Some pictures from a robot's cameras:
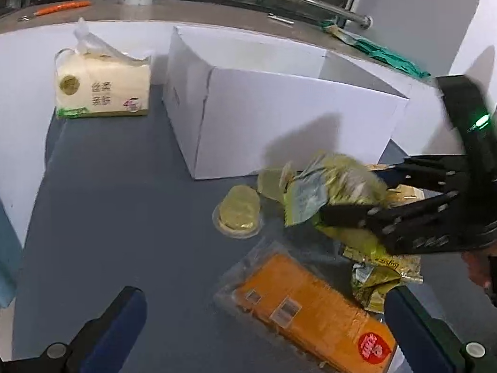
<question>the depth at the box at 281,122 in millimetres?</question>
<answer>282mm</answer>
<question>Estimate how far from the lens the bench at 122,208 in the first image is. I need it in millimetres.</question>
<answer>233mm</answer>
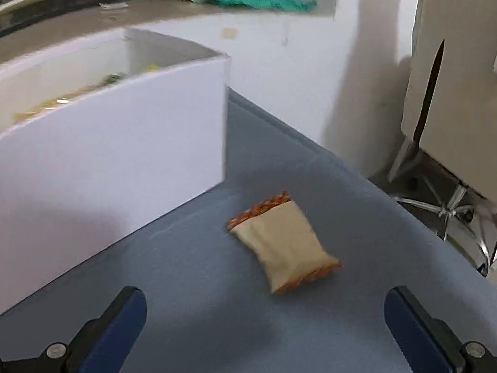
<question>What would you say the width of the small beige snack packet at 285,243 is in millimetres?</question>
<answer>48mm</answer>
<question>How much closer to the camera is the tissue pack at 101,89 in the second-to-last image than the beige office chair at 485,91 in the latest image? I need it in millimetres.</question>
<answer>133mm</answer>
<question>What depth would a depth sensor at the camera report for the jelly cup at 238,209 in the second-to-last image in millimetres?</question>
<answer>266mm</answer>
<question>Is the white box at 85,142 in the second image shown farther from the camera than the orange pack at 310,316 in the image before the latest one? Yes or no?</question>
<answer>no</answer>
